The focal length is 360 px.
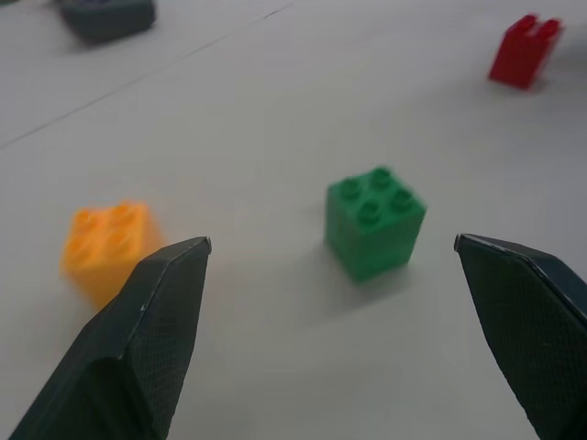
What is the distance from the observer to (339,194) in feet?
0.492

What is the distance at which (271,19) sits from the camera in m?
0.378

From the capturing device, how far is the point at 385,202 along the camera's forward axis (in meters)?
0.145

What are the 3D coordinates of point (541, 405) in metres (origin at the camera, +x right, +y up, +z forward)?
(0.046, -0.035, 0.067)

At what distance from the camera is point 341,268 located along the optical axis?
16.1 cm

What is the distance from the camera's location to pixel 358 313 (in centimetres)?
14.4

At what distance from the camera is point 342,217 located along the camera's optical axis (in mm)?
149

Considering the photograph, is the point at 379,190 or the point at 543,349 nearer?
the point at 543,349

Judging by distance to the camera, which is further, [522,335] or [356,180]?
[356,180]

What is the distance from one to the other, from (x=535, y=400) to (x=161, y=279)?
0.075 meters

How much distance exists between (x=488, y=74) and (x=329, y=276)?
0.223 metres

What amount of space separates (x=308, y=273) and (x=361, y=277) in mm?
23

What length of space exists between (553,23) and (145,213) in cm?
29.0

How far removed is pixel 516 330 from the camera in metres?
0.074

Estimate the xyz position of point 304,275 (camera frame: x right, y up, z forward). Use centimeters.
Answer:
(0.5, -2.4, 15.9)

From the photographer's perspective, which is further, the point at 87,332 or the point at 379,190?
the point at 379,190

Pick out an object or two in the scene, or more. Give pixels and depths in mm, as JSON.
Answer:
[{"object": "green cube", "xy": [374, 222], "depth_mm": 138}]

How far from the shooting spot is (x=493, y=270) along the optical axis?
0.271ft
